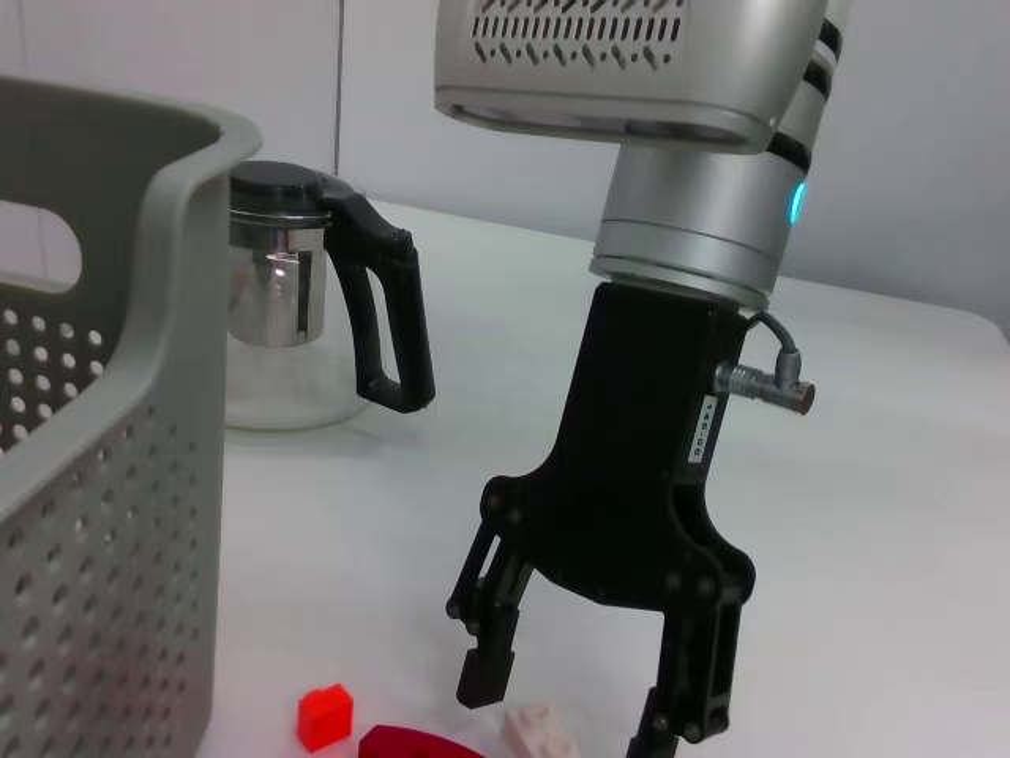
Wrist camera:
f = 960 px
Q1. A crop window is centered on the small white block at [531, 727]. To re-center it on the black handle, which way should it slide, right or left?
A1. Left.

Q2. Suppose a cable pulls the black handle and the small red block at [324, 709] toward the lens at the same speed. Does the black handle arrive first?
A2. No.

Q3. Measured horizontally, which is nearer the left border of the photo: the black handle or the small white block at [531, 727]?
A3. The black handle.

Q4. For a loop over y counting down from height-1 in top-left-origin pixel coordinates, which is reached first, the black handle or the small white block at [531, 727]?
A4. The small white block.

Q5. After a quarter turn clockwise of the image, which of the black handle or the small white block at [531, 727] lies closer to the left edge?
A5. The small white block.

Q6. To make 'the black handle is ___ the camera than the small red block at [324, 709]' false, which would you put in the blank, closer to or farther from?
A6. Closer to.

